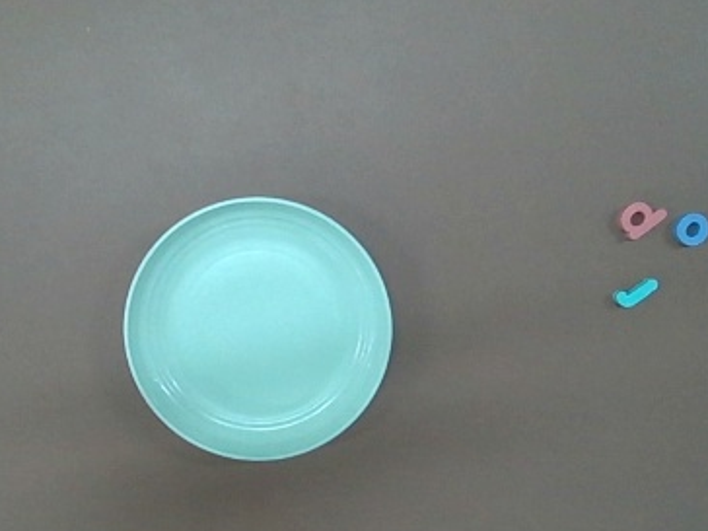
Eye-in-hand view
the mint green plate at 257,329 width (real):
197 mm
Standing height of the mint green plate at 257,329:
21 mm
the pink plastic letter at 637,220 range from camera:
571 mm
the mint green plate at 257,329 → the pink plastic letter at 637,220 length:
301 mm
